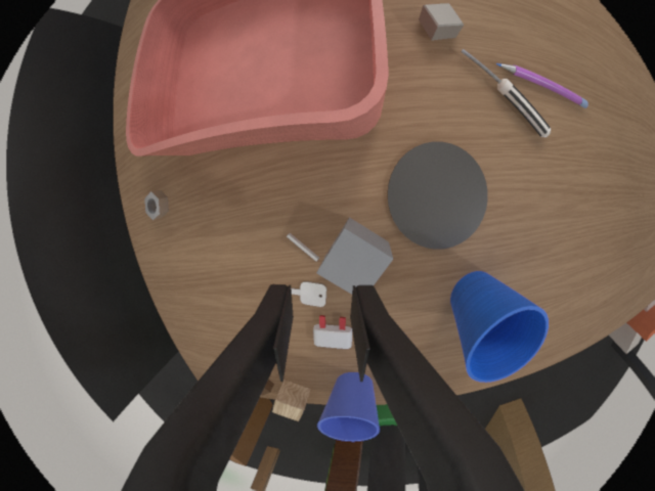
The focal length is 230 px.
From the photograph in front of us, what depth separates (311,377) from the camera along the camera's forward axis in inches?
11.16

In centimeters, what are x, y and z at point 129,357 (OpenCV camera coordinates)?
(-44.3, 25.1, 32.7)

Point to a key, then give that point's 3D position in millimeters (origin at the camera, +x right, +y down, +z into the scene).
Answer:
[311, 293], at (-17, 50, 234)

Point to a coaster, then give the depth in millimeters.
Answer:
(437, 194), 181 millimeters

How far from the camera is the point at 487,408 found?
1.234 meters

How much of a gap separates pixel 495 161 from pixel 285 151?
20.1 cm

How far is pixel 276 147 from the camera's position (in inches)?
7.76

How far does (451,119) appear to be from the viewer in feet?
0.527

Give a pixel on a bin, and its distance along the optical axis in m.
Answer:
(255, 74), 0.173 m

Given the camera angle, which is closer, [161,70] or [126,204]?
[161,70]

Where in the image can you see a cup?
[505, 340]

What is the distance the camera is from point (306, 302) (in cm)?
23.9

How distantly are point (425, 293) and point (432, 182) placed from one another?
4.35 inches

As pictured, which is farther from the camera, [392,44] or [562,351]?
[562,351]

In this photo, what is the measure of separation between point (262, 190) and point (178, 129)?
5.47 inches

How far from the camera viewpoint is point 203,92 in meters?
0.185

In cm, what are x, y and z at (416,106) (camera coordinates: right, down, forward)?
(7.8, -12.2, 16.4)

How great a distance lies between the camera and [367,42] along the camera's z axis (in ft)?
0.484

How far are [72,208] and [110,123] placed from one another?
22.5 cm

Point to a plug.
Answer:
(333,335)

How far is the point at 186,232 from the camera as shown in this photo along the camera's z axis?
0.245 m

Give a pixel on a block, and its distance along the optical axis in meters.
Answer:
[355,257], 0.171 meters

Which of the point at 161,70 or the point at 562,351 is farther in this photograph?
the point at 562,351
